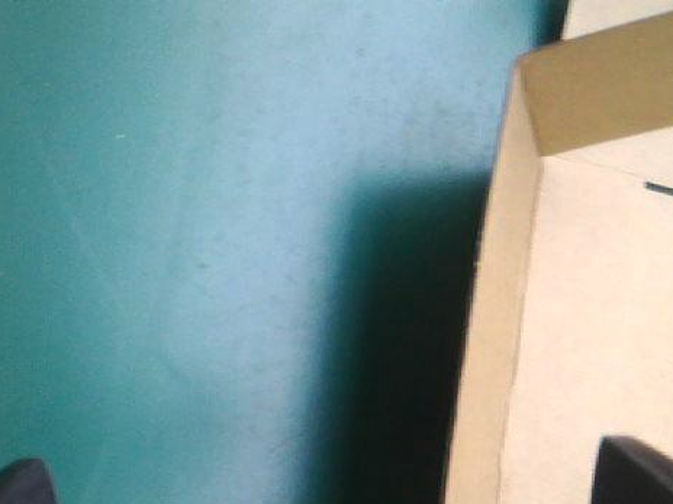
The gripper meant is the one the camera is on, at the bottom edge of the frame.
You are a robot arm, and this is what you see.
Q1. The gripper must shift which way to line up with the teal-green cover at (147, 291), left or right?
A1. left

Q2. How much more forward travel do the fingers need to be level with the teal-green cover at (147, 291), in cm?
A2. 15.4 centimeters

